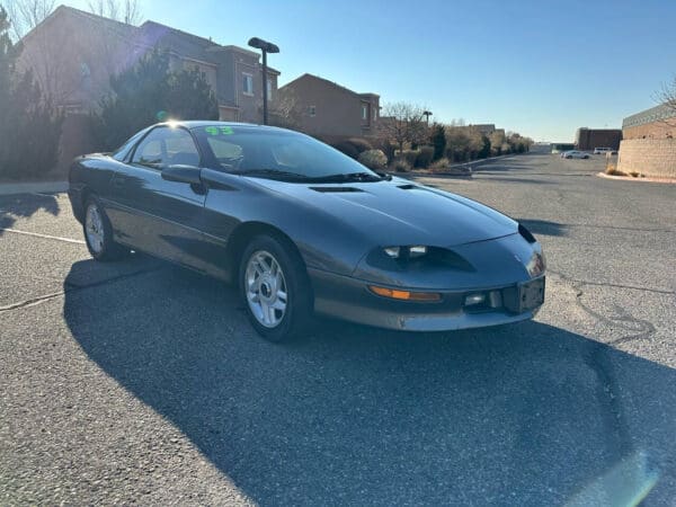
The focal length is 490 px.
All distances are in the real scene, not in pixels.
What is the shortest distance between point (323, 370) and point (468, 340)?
1072 millimetres

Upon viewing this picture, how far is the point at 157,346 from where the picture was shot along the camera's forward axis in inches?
127

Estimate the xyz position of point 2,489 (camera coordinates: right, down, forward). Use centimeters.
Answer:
(-131, 92, 191)

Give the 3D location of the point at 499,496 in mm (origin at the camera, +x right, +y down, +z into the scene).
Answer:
(639, 960, 1931)

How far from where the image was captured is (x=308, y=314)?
3039 millimetres

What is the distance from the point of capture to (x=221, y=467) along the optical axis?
2072 millimetres

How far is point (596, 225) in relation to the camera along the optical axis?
27.7 feet

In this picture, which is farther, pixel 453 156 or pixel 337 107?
pixel 337 107

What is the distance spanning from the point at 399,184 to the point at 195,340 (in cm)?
204

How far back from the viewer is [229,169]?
3.66 m

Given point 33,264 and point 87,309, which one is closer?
point 87,309

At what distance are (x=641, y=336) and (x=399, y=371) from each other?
191cm

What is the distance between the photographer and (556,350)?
3.26 metres

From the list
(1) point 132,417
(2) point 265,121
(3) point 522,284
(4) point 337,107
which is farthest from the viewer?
(4) point 337,107

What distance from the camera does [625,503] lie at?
1.90 metres

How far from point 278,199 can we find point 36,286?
2.72 m

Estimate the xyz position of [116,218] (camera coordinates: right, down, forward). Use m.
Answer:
(-2.11, -0.34, 4.66)

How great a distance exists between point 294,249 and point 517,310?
4.53 feet

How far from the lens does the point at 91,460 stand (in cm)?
210

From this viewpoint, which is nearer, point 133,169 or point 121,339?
point 121,339

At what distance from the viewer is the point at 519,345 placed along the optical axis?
131 inches

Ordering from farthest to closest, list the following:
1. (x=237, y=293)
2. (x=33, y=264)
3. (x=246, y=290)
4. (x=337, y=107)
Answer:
(x=337, y=107)
(x=33, y=264)
(x=237, y=293)
(x=246, y=290)

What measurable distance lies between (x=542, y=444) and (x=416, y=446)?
59 cm
